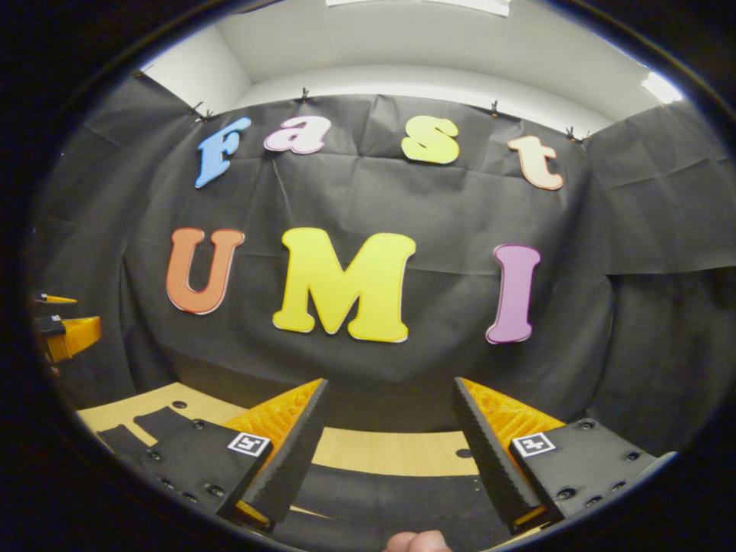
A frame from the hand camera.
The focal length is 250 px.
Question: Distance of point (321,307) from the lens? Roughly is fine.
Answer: 23 inches, roughly.

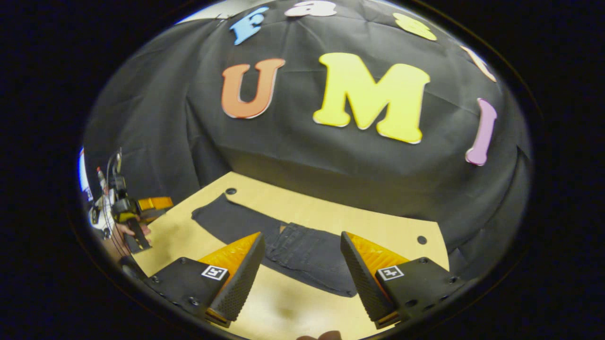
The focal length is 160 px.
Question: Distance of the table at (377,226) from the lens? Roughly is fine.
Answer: 19 inches, roughly.

